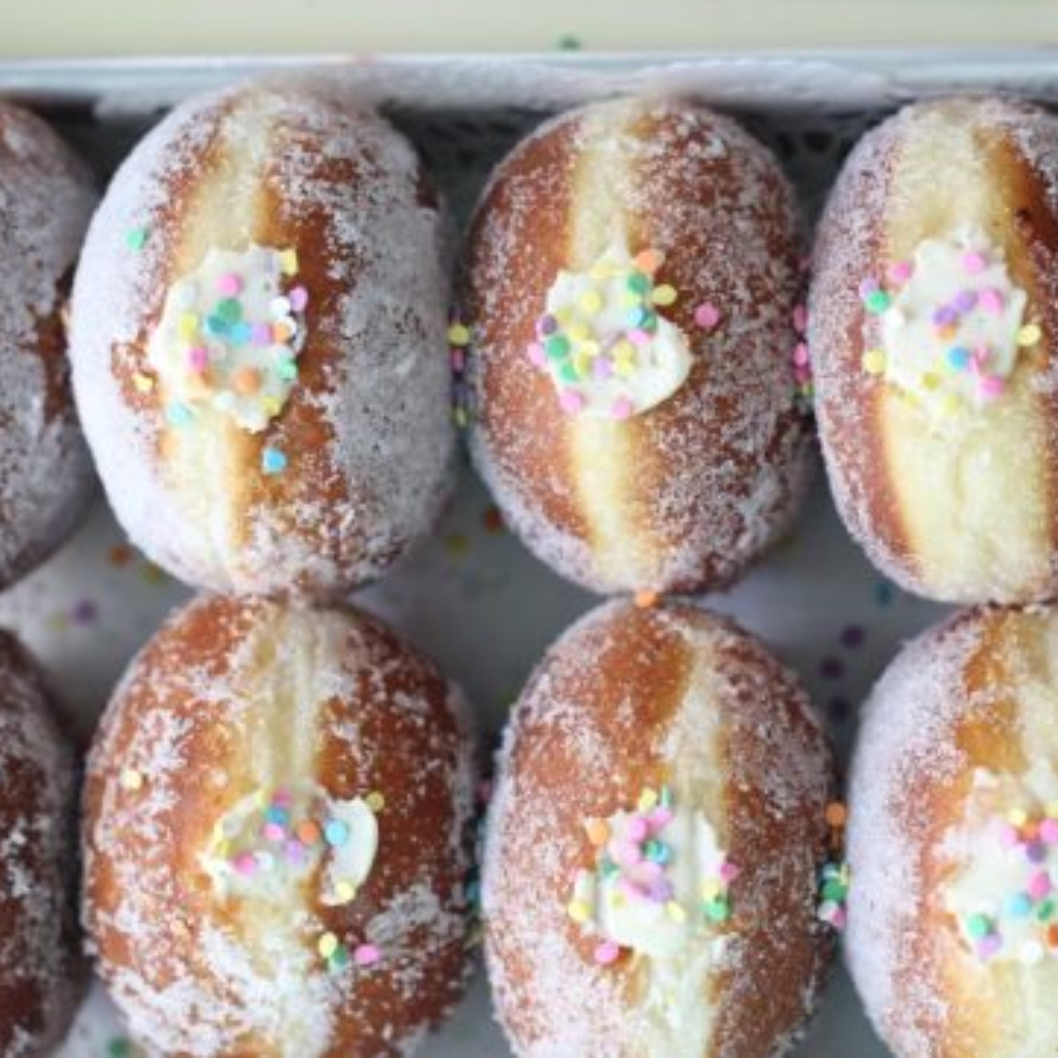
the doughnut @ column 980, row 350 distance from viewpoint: 532 mm
